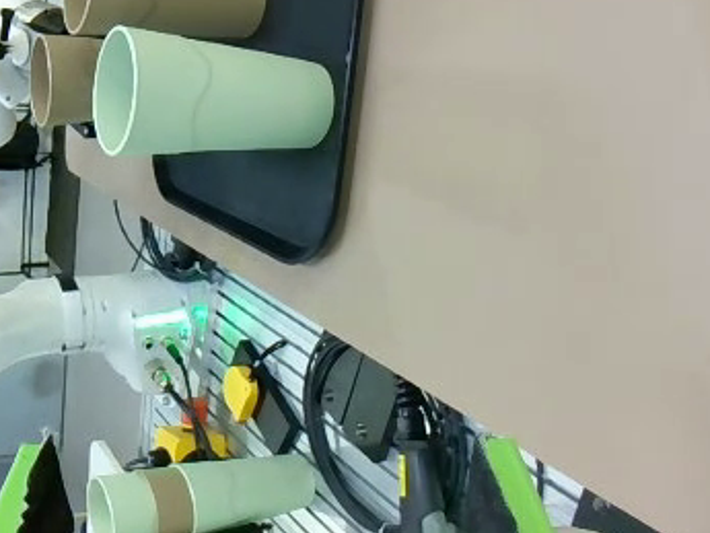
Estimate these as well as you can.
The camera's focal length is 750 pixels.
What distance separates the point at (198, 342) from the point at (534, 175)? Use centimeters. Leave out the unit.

71.8

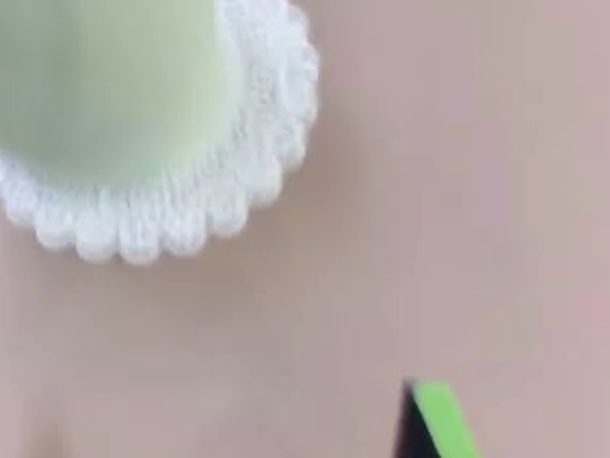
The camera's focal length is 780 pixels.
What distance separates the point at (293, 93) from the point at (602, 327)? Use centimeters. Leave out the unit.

10.0

